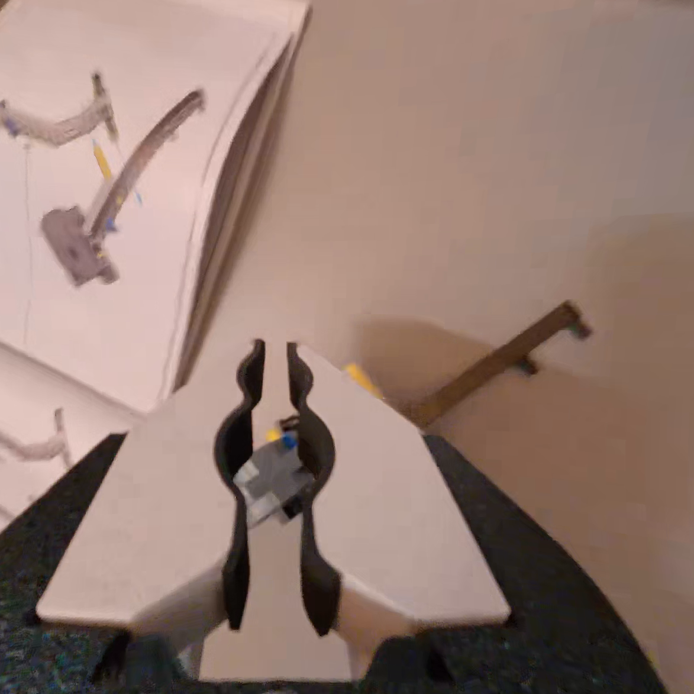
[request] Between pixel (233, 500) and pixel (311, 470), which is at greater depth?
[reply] Pixel (311, 470)
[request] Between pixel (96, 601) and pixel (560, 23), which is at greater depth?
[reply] Pixel (560, 23)
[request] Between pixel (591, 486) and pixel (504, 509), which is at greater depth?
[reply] Pixel (591, 486)
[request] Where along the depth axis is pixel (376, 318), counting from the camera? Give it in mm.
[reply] About 218 mm
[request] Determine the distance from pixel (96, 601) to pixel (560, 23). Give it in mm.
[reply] About 243 mm
